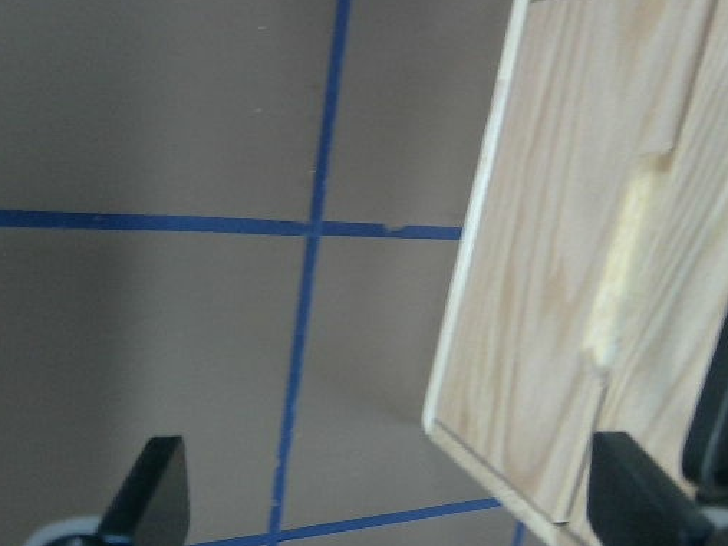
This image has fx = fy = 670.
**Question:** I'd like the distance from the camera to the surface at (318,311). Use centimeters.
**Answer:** 47.4 cm

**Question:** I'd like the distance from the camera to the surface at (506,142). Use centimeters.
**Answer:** 47.0 cm

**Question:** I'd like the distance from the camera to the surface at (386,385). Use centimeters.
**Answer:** 50.4 cm

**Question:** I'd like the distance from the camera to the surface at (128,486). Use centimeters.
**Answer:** 11.9 cm

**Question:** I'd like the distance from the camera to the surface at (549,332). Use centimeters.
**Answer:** 41.3 cm

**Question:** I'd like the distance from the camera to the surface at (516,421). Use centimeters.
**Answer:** 43.3 cm

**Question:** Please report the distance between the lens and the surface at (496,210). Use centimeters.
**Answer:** 47.4 cm

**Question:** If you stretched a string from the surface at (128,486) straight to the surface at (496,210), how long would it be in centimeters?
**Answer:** 38.8 cm

